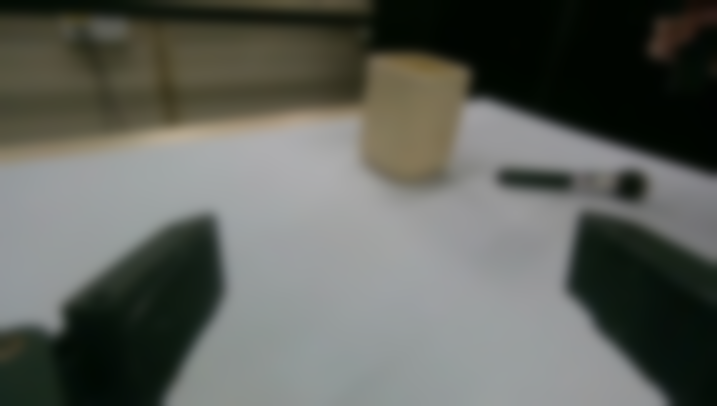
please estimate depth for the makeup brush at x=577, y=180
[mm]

392 mm

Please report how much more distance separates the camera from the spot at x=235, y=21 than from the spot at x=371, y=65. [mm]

676 mm

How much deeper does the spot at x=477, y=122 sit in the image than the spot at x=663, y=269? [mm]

505 mm

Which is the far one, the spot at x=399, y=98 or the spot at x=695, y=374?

the spot at x=399, y=98

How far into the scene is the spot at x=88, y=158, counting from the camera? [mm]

347 mm

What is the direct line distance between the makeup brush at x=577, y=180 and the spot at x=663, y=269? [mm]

374 mm

